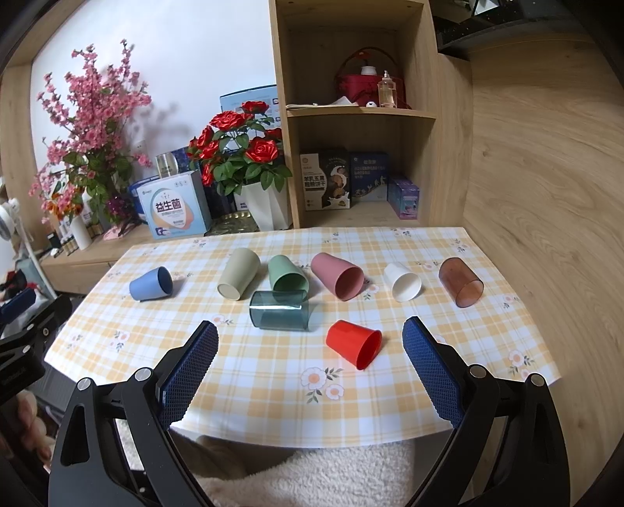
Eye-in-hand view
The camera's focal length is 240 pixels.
Which one is more in the foreground, the checked table located at (273,382) or point (392,104)?
Answer:
The checked table located at (273,382).
The printed box located at (174,210) is how far from the camera? In inches, please.
Answer:
Approximately 31.6 in.
How far is point (291,274) from me, looking through this camera? In inches, please.
Answer:
Approximately 19.2 in.
What depth does the camera see point (514,237) at? In inches, please.
Answer:
Approximately 16.2 in.
Tell me the distance from the viewpoint to point (213,429). In inches, please.
Answer:
Approximately 10.2 in.
point (192,321) or point (263,197) nearer to camera
Answer:
Point (192,321).
